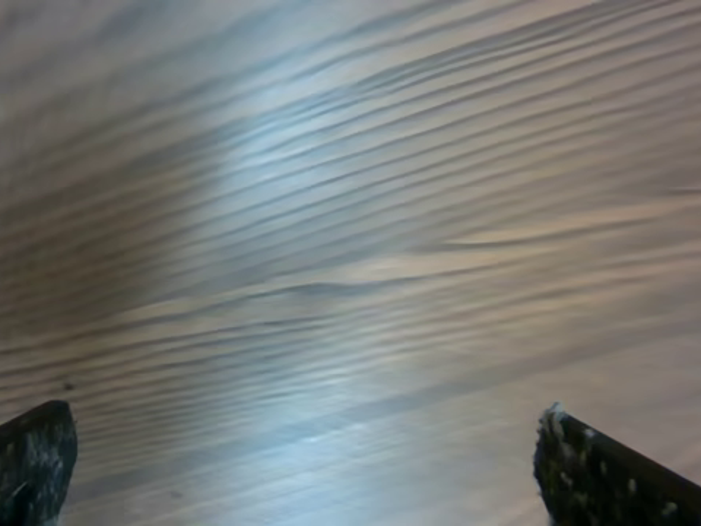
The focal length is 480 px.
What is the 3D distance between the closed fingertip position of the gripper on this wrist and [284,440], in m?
0.148

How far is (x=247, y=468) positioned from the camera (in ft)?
0.746

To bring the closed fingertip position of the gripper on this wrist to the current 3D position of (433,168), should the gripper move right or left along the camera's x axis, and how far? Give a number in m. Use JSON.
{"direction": "right", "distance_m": 0.047}

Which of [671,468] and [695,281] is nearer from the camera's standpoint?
[695,281]

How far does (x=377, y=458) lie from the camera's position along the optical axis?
9.77 inches

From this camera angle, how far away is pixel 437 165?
22.6 cm

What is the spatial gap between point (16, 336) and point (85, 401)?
0.040 m

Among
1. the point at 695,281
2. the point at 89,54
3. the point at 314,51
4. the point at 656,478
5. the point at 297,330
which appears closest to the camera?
the point at 656,478

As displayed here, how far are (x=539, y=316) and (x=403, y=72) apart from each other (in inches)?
5.69

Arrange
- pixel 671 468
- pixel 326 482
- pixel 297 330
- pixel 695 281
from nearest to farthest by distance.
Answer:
1. pixel 297 330
2. pixel 326 482
3. pixel 695 281
4. pixel 671 468

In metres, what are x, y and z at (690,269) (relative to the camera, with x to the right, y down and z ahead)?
(0.193, 0.004, 0.285)

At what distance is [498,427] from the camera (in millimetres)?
267

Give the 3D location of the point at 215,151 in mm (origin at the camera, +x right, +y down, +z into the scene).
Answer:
(-57, -47, 195)

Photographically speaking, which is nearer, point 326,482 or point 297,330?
point 297,330

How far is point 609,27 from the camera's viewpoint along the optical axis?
9.41 inches

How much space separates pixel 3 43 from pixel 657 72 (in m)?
0.298

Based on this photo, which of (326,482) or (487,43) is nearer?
(487,43)

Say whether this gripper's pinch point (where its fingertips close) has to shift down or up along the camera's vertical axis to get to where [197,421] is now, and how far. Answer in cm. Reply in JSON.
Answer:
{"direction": "down", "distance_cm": 4.0}

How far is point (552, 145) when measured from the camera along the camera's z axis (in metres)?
0.243

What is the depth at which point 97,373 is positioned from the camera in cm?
19.8

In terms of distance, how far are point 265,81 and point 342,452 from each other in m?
0.181

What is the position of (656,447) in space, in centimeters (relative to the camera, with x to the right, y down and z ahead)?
(18.8, 11.4, 30.6)

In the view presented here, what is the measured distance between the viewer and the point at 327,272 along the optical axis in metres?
0.220

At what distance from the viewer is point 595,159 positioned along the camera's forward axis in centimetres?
25.1

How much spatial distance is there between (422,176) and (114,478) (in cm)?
20.0

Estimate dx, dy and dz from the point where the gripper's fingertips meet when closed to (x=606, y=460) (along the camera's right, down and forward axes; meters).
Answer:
(0.049, -0.003, -0.018)

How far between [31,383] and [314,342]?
124mm
